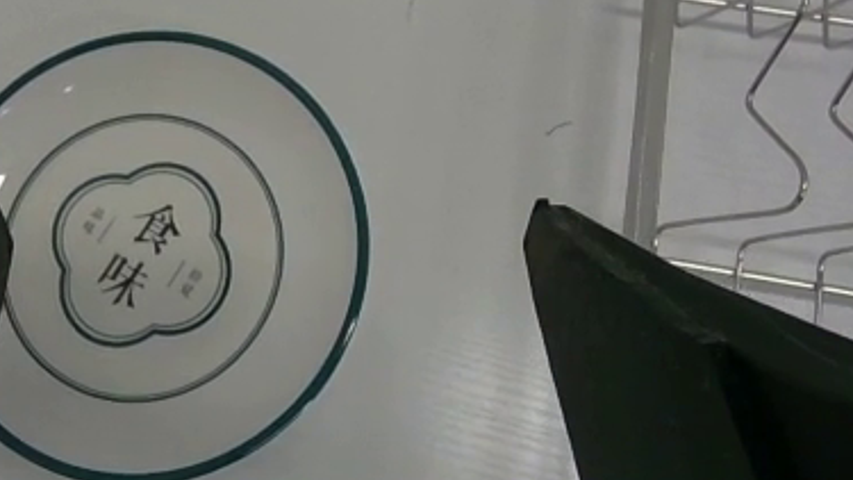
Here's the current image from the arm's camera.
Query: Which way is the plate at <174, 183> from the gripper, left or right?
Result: left
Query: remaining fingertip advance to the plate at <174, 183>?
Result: about 14 centimetres
